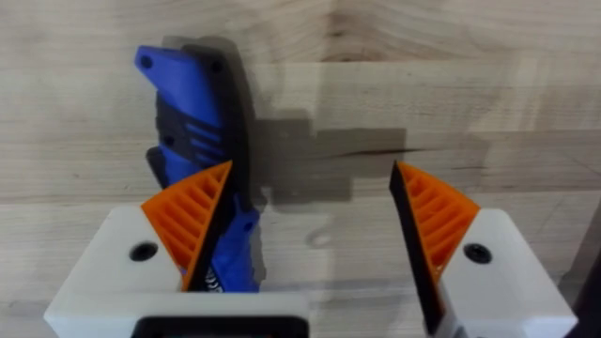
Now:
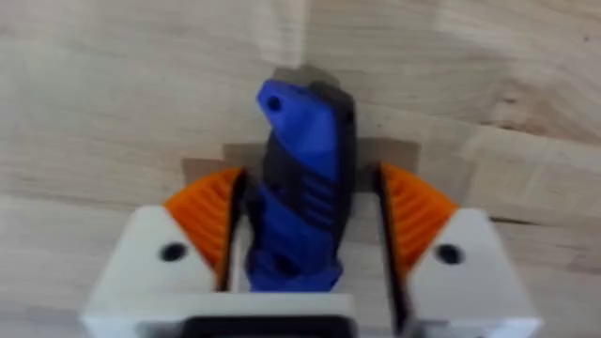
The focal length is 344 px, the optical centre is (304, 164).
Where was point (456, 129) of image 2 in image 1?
[299, 71]
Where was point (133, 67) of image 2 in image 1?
[15, 75]
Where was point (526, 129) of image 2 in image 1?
[364, 57]
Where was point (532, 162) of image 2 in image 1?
[386, 88]
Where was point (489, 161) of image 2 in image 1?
[344, 96]
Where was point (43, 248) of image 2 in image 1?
[2, 246]
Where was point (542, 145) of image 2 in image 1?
[387, 70]
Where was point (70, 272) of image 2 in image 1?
[30, 265]
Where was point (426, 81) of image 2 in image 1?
[253, 33]
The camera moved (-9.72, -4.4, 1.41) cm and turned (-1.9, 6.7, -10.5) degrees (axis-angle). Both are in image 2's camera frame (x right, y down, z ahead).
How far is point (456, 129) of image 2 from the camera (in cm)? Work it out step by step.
Match in image 1: (299, 71)
Lens distortion: small
Without the rotation = (299, 71) rotated by (1.9, -6.7, 10.5) degrees = (277, 55)
Parallax in x = 277 - 456 = -179 px
Pixels from centre = 277 - 304 = -27 px
Depth = (focal length * move right - pixels from centre * move ahead) / parallax = (344 * (-9.72) - (-27) * 1.41) / (-179) = (-3343.68 - (-38.07)) / (-179) = -3305.61 / (-179) = 18.5 cm
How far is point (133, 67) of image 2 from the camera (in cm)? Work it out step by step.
Match in image 1: (15, 75)
Lens distortion: small
Without the rotation = (15, 75) rotated by (1.9, -6.7, 10.5) degrees = (-40, -10)
Parallax in x = -40 - 133 = -173 px
Pixels from centre = -40 - 304 = -344 px
Depth = (focal length * move right - pixels from centre * move ahead) / parallax = (344 * (-9.72) - (-344) * 1.41) / (-173) = (-3343.68 - (-485.04)) / (-173) = -2858.64 / (-173) = 16.5 cm
